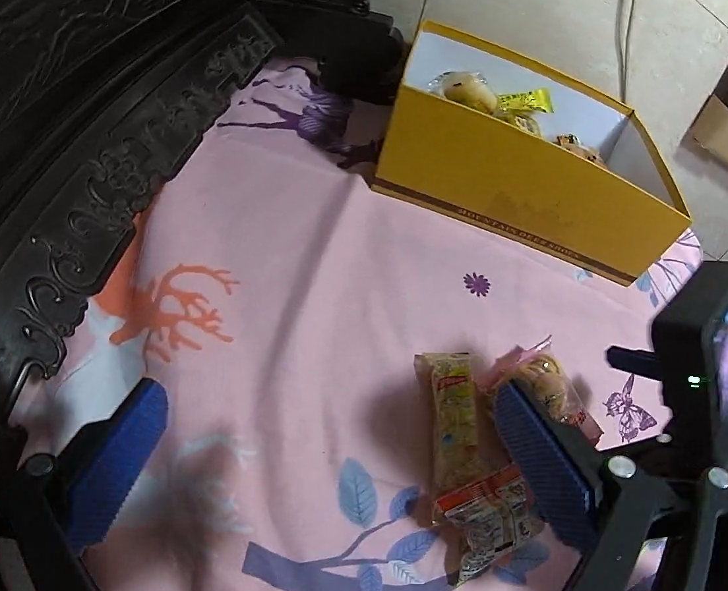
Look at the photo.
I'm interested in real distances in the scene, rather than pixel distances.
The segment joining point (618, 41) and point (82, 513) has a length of 67 cm.
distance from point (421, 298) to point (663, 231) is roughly 27 cm
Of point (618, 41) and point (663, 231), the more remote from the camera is point (618, 41).
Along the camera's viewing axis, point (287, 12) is 40 cm out.
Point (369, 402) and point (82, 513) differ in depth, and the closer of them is point (82, 513).
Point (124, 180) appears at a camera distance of 24 cm.
